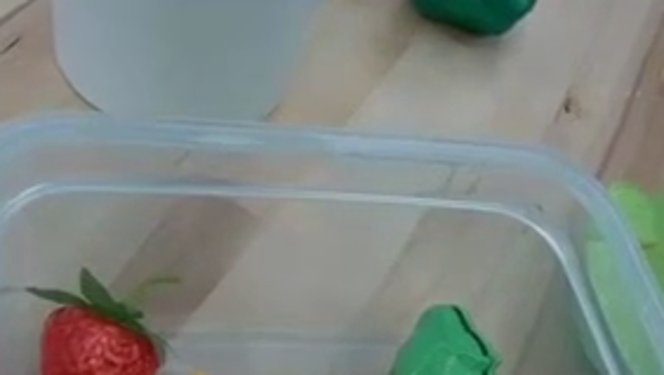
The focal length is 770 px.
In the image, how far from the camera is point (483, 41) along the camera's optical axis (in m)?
0.374

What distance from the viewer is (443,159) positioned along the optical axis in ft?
0.673

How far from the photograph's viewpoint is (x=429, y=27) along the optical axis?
368 millimetres

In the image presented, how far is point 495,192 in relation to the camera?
0.712ft

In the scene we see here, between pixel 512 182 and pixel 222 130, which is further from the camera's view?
pixel 512 182

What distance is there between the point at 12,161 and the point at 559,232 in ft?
0.471

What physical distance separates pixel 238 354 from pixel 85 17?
0.122 m

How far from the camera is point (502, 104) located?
346 millimetres

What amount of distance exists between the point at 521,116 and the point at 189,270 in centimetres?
17.3

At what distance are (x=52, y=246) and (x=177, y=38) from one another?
9.0cm

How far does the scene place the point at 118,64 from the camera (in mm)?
256

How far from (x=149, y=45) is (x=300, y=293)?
0.305 ft

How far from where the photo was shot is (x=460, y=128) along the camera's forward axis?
1.076 ft

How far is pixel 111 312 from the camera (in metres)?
0.186

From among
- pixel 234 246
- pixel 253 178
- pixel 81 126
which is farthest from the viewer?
pixel 234 246

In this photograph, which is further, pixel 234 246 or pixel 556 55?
pixel 556 55

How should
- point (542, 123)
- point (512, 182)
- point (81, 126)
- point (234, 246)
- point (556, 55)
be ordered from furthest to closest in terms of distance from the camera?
point (556, 55) > point (542, 123) > point (234, 246) > point (512, 182) > point (81, 126)

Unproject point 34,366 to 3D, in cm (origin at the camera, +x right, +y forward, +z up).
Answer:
(-7.8, 18.8, -4.6)

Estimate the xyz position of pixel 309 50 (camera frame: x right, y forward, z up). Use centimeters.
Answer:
(-1.1, 33.1, 5.6)

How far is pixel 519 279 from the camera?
9.01 inches

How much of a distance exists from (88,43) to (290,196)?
4.15 inches

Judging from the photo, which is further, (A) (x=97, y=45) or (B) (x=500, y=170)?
(A) (x=97, y=45)

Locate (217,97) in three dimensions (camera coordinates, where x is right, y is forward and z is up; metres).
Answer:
(-0.040, 0.268, 0.031)
